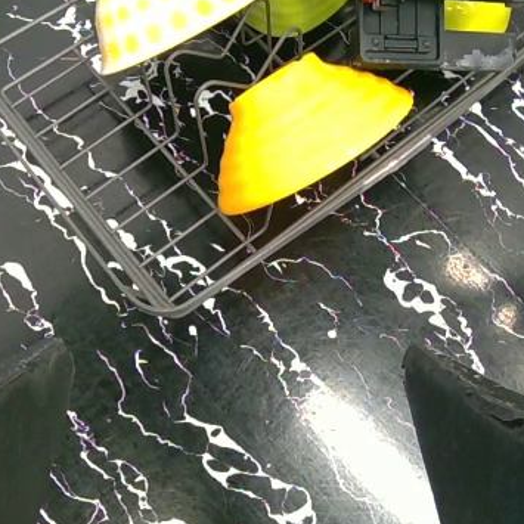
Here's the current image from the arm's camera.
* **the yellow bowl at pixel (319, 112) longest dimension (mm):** 98
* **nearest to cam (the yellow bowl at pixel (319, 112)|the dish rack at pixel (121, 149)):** yellow bowl
